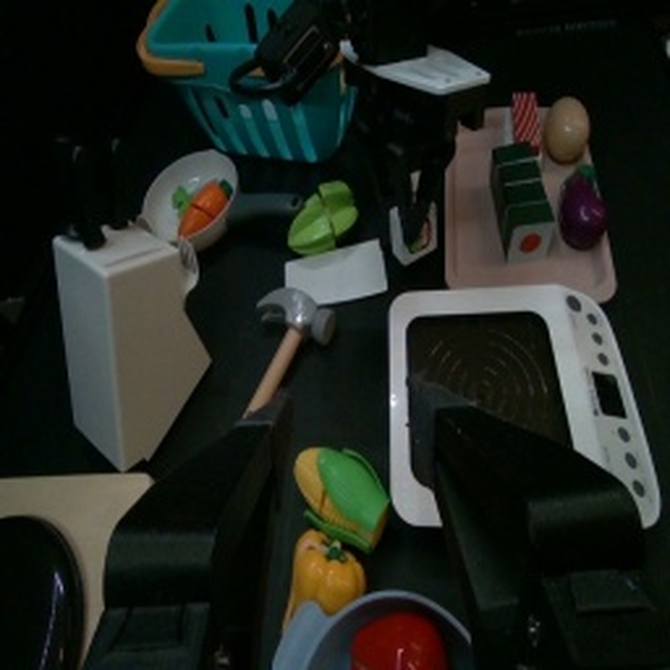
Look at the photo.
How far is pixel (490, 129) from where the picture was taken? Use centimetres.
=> 50.0 centimeters
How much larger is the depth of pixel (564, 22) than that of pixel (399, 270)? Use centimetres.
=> 13.6 centimeters
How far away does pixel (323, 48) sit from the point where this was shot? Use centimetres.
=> 31.4 centimeters
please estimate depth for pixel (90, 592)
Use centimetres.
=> 30.6 centimeters
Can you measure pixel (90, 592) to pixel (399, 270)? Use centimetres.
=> 34.4 centimeters
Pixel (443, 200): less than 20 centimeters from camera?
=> nope
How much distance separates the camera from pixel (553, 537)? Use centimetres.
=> 6.0 centimeters
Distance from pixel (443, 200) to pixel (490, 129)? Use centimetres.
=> 10.7 centimeters
